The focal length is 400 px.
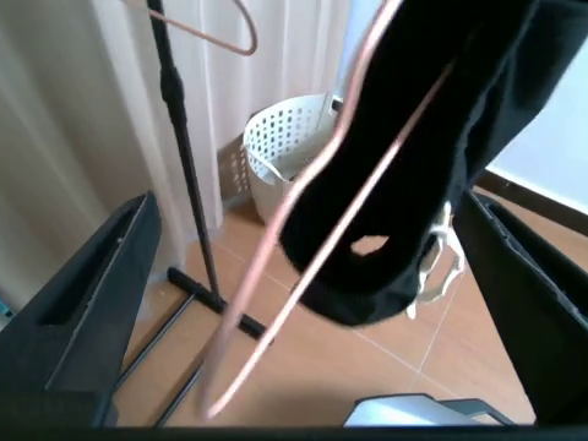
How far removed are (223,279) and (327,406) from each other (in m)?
0.516

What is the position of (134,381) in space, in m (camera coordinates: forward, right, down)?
(1.138, -0.466, 0.469)

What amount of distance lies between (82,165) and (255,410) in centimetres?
77.3

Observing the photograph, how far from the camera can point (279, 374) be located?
1155mm

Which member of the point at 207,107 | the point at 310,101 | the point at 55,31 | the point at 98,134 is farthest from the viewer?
the point at 310,101

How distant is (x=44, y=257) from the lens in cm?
89.1

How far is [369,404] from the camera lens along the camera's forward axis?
0.866m

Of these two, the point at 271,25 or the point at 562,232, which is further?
the point at 562,232

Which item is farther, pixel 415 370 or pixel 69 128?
pixel 415 370

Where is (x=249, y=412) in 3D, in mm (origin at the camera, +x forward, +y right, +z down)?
(1089, -125, 528)

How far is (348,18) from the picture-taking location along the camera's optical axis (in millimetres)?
1486

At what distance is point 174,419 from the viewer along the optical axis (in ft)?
3.487

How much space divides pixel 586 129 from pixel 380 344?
0.932 metres

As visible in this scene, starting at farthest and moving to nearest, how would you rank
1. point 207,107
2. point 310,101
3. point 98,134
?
point 310,101, point 207,107, point 98,134

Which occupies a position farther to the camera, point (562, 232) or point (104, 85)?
point (562, 232)

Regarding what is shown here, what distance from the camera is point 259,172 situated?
130.0cm

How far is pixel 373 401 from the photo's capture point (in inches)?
34.24

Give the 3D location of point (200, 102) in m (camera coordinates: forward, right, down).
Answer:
(1.006, -0.239, -0.300)

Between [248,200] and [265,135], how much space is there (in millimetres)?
281

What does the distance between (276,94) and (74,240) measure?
0.814 metres

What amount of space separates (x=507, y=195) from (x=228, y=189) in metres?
1.085

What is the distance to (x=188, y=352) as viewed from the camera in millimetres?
1195

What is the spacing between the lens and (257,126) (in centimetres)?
135.0
